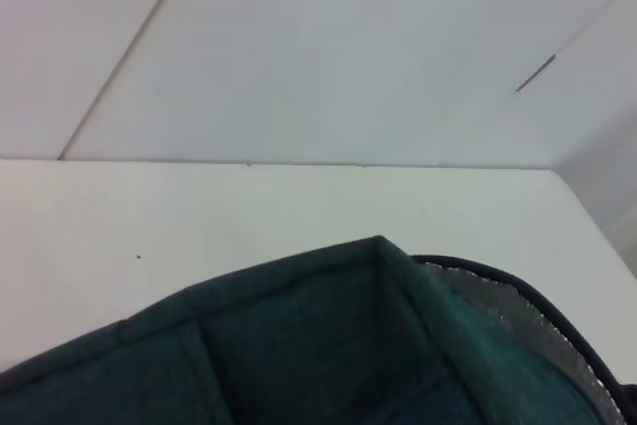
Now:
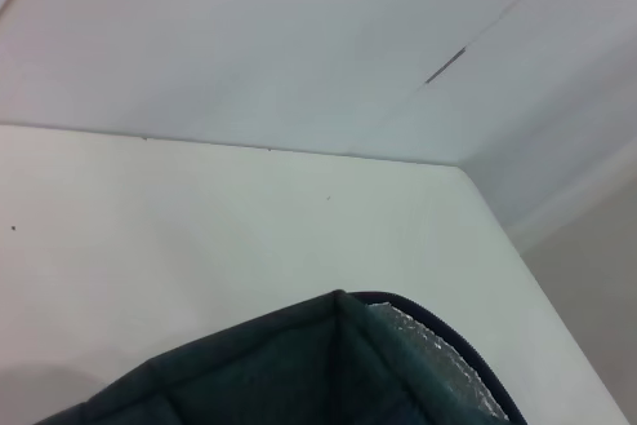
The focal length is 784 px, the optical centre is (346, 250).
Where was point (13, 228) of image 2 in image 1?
[135, 256]
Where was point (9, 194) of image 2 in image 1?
[130, 225]
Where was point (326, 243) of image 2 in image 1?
hidden
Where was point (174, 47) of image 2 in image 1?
[273, 78]
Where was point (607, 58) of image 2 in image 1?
out of view
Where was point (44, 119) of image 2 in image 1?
[157, 153]
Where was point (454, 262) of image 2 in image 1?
[551, 268]
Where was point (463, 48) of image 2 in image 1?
[553, 55]
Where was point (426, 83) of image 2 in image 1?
[516, 92]
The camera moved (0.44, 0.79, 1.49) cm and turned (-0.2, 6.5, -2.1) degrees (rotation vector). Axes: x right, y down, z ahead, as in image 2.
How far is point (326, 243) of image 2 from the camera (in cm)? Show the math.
Match in image 1: hidden, so can't triangulate
Depth by eye ~ 60.8 cm
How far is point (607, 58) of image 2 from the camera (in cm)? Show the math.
Match in image 1: out of view, so can't triangulate
Depth by eye ~ 81.6 cm
